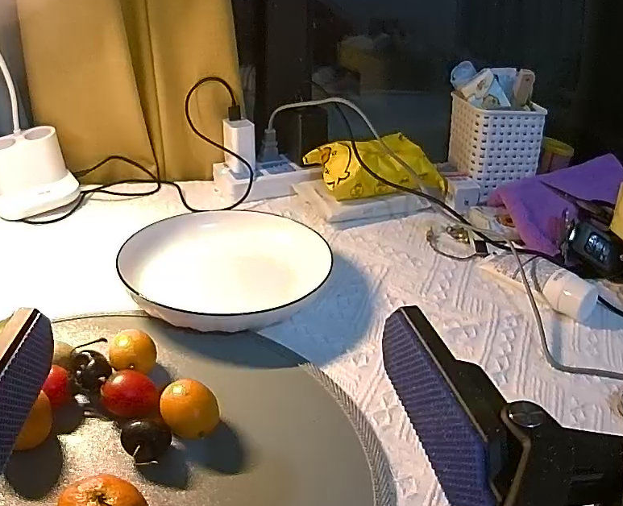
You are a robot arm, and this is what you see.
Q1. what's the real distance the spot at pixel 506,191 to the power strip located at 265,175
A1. approx 10.9in

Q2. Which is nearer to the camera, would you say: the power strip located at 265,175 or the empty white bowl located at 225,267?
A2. The empty white bowl is closer.

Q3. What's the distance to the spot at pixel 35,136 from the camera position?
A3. 20.5in from the camera.

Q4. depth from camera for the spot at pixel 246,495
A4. The depth is 9.6in.

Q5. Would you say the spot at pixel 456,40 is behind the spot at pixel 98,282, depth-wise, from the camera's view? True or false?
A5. true

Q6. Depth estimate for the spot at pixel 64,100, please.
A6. That's 20.4in.

